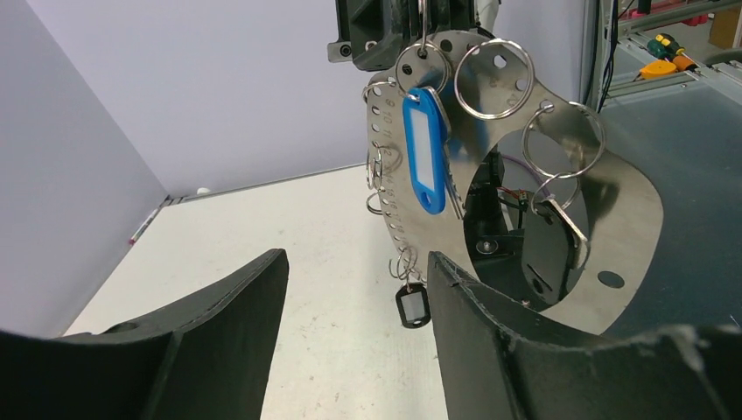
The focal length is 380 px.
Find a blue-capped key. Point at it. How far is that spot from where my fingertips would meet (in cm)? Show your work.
Where the fingertips would meet: pixel (355, 257), depth ≈ 14.9 cm
Blue-capped key: pixel (426, 120), depth ≈ 12.3 cm
Ahead = object depth - fingertip depth = 12.3 - 14.9 = -2.6 cm
Right of the fingertips ≈ 2.4 cm
Down from the fingertips ≈ -4.8 cm
Total distance = √(ahead² + right² + down²) = √((-2.6)² + 2.4² + (-4.8)²) = 6.0 cm
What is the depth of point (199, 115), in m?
0.872
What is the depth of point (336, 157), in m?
0.903
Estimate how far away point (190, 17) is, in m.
0.739
